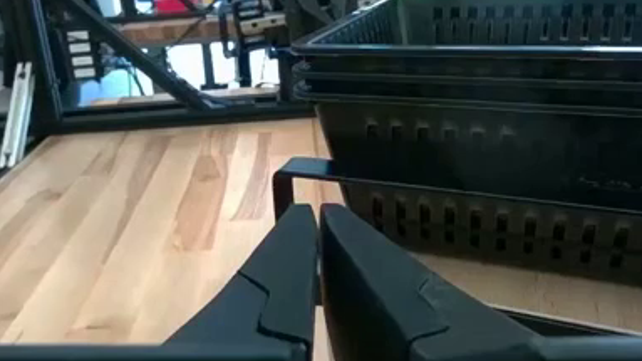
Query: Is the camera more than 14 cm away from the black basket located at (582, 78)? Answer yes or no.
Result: Yes.
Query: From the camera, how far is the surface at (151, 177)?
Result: 59.8 cm.
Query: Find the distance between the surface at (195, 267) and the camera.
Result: 43.5 cm.
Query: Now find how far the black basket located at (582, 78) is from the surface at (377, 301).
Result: 15.8 cm.
